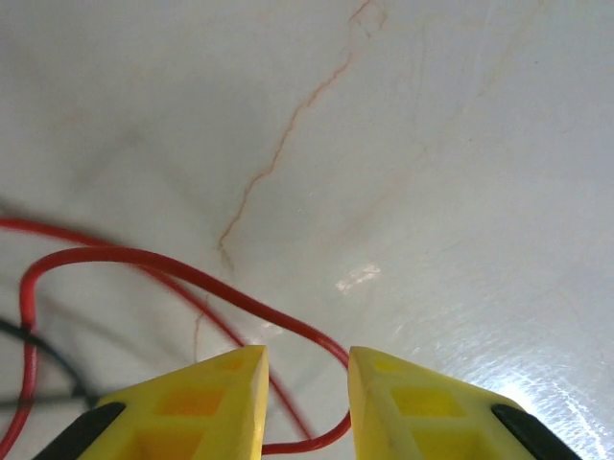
* **the spot at pixel (x=57, y=371) distance from viewpoint (inches):** 4
* **farther item, the spot at pixel (x=61, y=158) vs the spot at pixel (x=278, y=388):** spot at pixel (x=278, y=388)
* **the spot at pixel (x=347, y=238) / the spot at pixel (x=69, y=293) distance (inches):** 3
* **closer: the spot at pixel (x=171, y=142) or the spot at pixel (x=347, y=238):** spot at pixel (x=171, y=142)
* **camera depth of the spot at pixel (x=72, y=154) (inches):** 4
* **camera-to-spot at pixel (x=69, y=293) distance (inches):** 4
